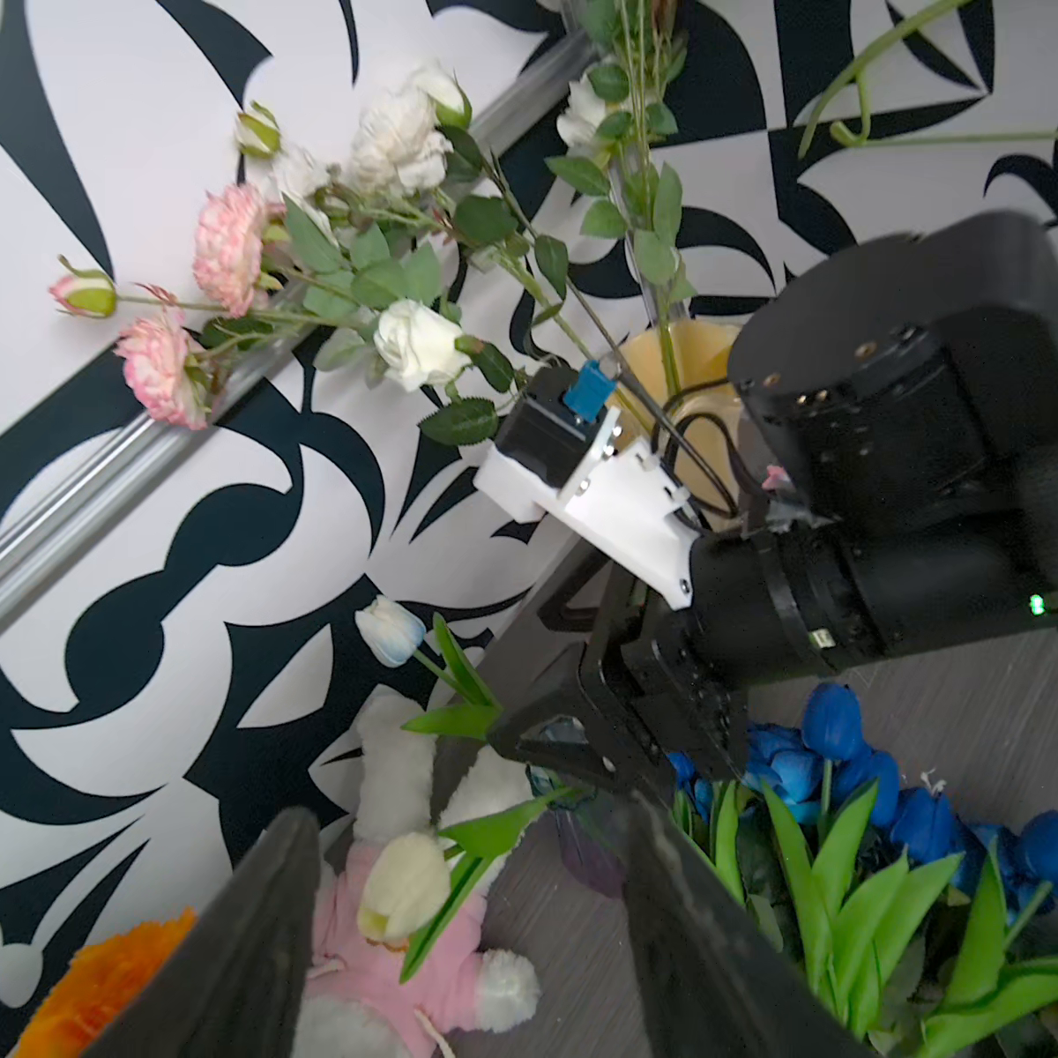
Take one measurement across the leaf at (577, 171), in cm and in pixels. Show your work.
True span ≈ 5.4 cm
Edges: (555, 157), (609, 191)
Span in the image = sqrt((609 - 555)^2 + (191 - 157)^2) = 64 px
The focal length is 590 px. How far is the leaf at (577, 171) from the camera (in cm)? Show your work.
Distance = focal length * true span / span in the image = 590 * 5.4 / 64 = 49.8 cm
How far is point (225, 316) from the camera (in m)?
0.39
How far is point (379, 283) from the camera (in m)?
0.37
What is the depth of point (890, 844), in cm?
36.0
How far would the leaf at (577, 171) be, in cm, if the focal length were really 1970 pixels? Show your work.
Distance = focal length * true span / span in the image = 1970 * 5.4 / 64 = 166.2 cm
